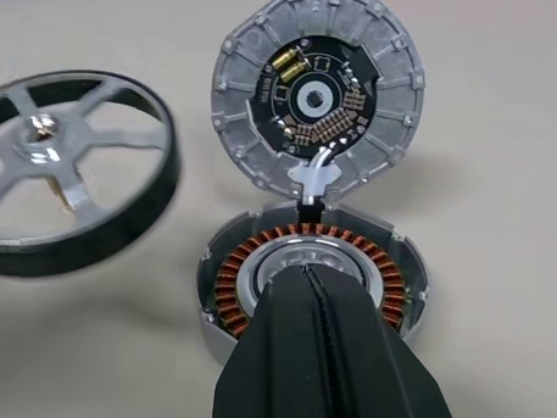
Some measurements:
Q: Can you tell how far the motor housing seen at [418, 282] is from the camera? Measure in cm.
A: 19.4 cm, roughly.
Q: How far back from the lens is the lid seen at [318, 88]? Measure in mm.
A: It's about 212 mm away.
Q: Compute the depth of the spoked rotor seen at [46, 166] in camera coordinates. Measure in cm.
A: Around 14.4 cm.
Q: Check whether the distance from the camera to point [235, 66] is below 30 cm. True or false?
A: true
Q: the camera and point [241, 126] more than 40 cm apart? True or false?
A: false
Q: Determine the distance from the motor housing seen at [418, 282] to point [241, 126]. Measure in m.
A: About 0.101 m apart.
